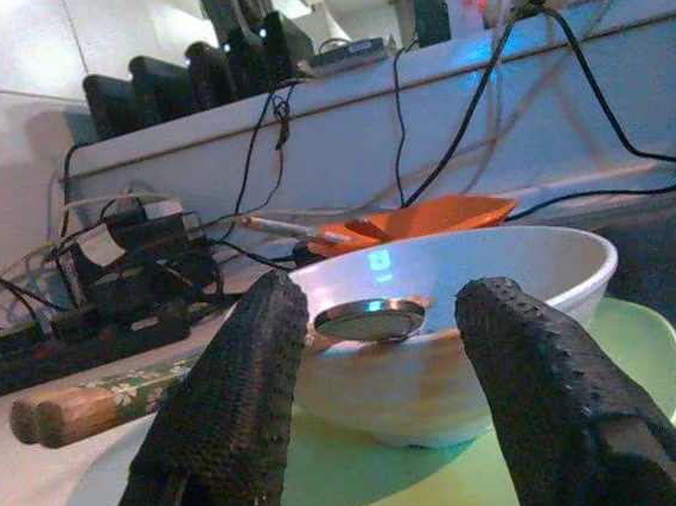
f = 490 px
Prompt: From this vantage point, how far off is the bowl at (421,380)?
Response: Approx. 5.4 inches

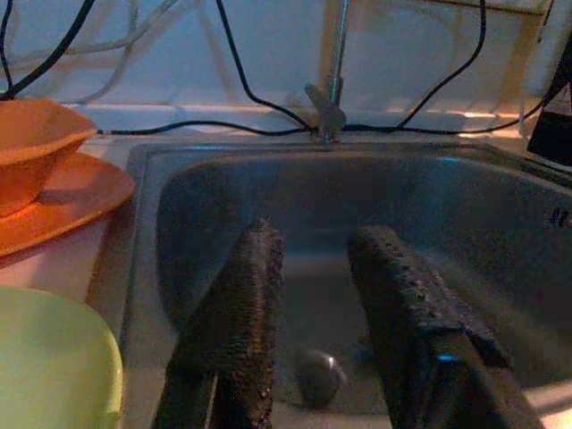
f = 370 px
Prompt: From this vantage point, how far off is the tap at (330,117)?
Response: Approx. 17.2 inches

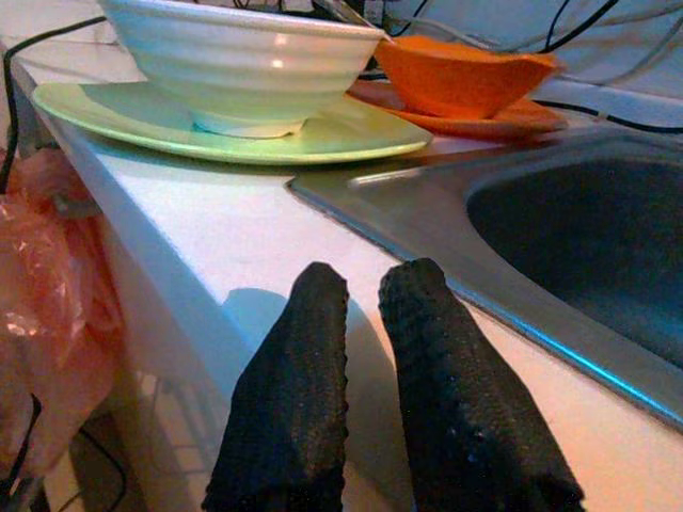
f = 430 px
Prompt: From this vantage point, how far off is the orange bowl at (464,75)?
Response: Approx. 12.3 inches

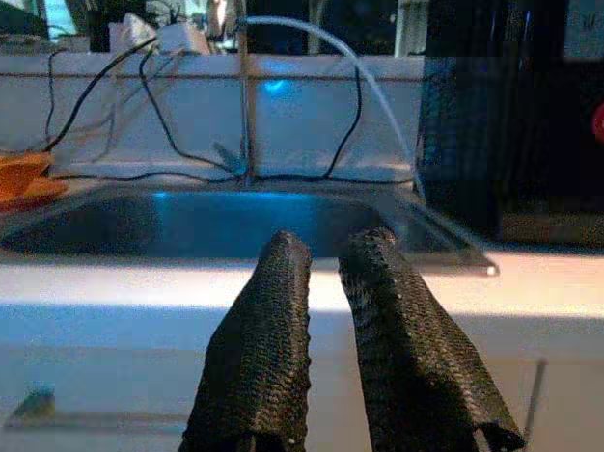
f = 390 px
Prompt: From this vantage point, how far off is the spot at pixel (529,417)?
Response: Approx. 10.1 inches

